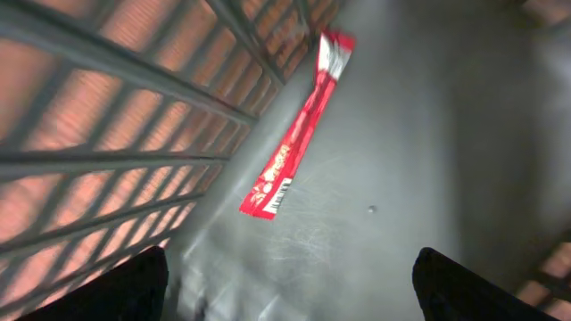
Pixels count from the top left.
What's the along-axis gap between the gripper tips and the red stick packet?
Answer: Looks like 14.1cm.
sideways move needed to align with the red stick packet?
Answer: 0.5cm to the right to line up with the red stick packet.
